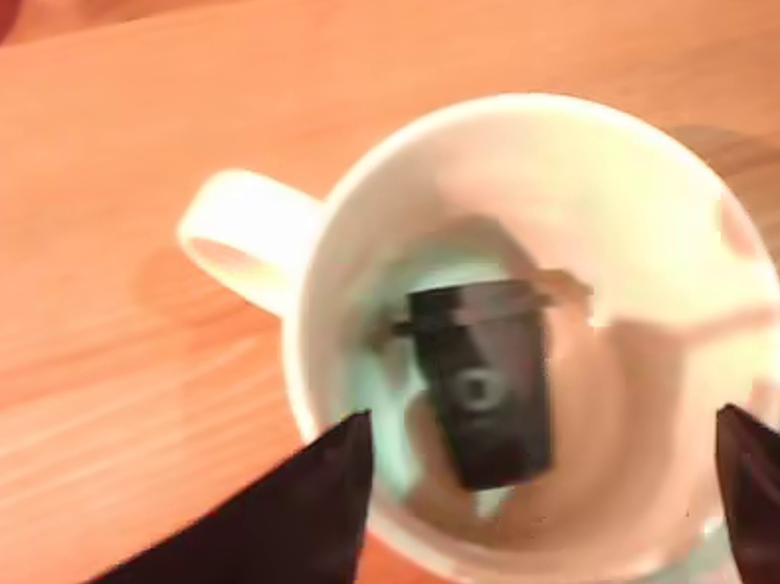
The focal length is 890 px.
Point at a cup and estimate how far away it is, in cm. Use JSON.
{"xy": [563, 193], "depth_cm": 17.7}
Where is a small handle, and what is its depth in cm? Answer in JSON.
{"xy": [250, 230], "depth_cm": 15.6}
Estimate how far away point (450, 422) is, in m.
0.197
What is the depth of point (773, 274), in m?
0.150
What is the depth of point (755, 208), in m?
0.245
